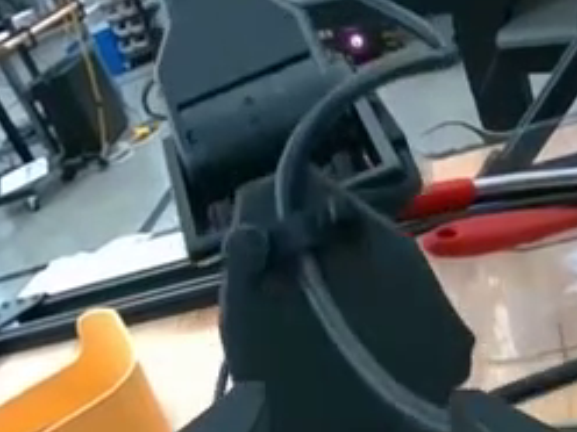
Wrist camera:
Can you tell how far the point at 492,305 is from the camera?
a) 1.169 m
b) 0.727 m
c) 0.452 m
d) 0.281 m

c

how far behind the point at 366,163, depth-wise, is the point at 536,70?
a) 0.566 m
b) 0.137 m
c) 1.151 m
d) 0.278 m

a

How far away from the viewer does the point at 101,114 sit?
a) 4.561 m
b) 8.087 m

a

What's the z-distance of the point at 26,191 from the camera?
a) 3.001 m
b) 4.297 m

b

Camera distance of the point at 177,245?
a) 1.457 m
b) 4.719 m
c) 0.810 m
d) 2.622 m

c

At what distance from the camera does the point at 154,342 appear?
a) 0.662 m
b) 0.157 m
c) 0.076 m
d) 0.322 m

a

Any idea how far the point at 366,163 is from the point at 26,191?
a) 2.232 m
b) 4.308 m

b

Between the point at 101,114 and the point at 536,70, what's the distance?
a) 8.553 m
b) 4.003 m

b

